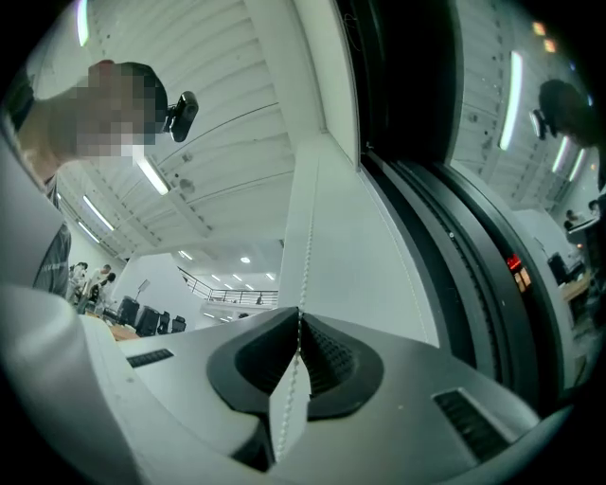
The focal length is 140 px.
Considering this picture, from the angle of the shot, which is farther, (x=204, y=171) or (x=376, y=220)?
(x=204, y=171)

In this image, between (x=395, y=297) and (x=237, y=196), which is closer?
(x=395, y=297)

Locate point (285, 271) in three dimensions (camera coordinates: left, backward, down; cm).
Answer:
(2.7, -26.8, 5.8)

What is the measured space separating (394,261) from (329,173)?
35.8 cm

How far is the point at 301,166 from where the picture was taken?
1.813 feet

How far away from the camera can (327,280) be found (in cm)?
23.4

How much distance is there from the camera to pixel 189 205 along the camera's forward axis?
1.744 m

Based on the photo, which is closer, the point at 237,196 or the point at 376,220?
the point at 376,220

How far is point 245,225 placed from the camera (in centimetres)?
200.9

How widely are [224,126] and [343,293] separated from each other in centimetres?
156.9

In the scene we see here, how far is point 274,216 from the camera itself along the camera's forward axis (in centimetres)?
184.2

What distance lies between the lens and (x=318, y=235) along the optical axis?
0.300m

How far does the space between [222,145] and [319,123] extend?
953 mm

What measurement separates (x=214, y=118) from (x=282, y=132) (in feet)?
2.142

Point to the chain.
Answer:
(308, 251)

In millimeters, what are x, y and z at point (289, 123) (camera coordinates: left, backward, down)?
(77, -900, -885)

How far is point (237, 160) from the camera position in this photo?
1279 mm

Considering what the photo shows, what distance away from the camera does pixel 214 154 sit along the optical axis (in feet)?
3.991
